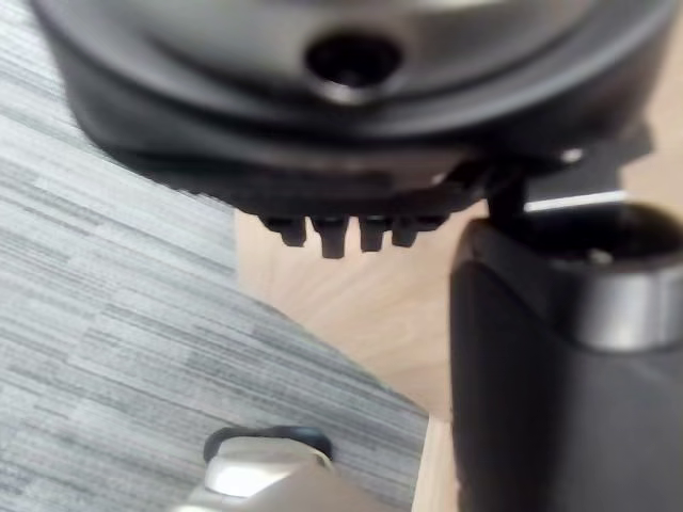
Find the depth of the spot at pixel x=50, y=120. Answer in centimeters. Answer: Close to 55.4 cm.
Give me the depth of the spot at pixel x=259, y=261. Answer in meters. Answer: Its depth is about 0.384 m.
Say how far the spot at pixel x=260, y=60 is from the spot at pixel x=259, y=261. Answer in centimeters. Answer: Just about 35.9 cm.
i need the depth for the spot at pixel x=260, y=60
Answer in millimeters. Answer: Roughly 41 mm from the viewpoint.
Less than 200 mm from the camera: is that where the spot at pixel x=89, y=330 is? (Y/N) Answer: N
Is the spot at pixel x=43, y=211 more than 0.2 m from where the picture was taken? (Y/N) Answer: Y
